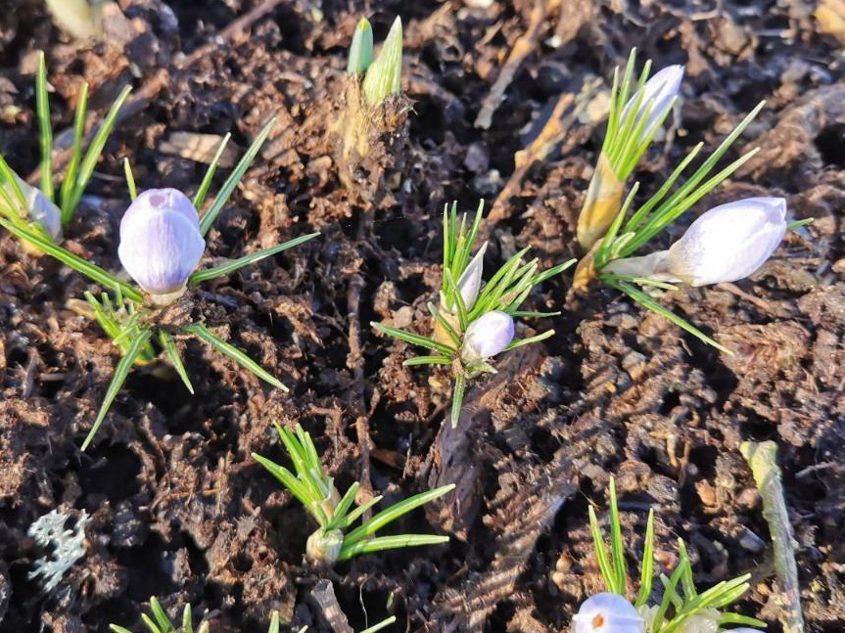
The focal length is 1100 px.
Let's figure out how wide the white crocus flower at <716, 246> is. Close to 1.7 cm.
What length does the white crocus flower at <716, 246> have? Roughly 4.3 cm.
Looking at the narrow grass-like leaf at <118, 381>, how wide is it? About 0.3 cm.
